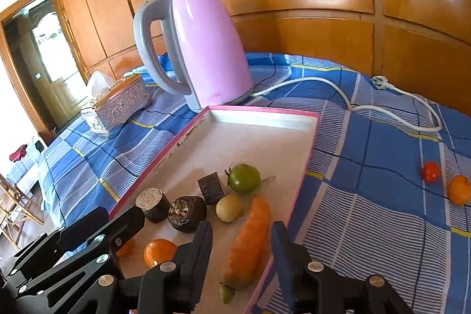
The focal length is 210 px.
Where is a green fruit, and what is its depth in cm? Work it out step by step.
Pixel: (244, 177)
Endpoints: (227, 180), (259, 177)
Apparent size = sqrt((259 - 227)^2 + (180 - 177)^2) = 32 px
True size ≈ 3.4 cm
Distance from the camera = focal length * true size / apparent size = 210 * 3.4 / 32 = 22.3 cm
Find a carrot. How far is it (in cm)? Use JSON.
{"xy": [246, 255], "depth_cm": 15.3}
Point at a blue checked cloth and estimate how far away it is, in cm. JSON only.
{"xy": [365, 213], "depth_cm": 18.7}
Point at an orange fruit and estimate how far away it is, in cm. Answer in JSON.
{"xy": [159, 250], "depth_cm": 16.7}
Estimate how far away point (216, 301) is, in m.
0.154
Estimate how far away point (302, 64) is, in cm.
42.2
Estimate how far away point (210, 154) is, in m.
0.295
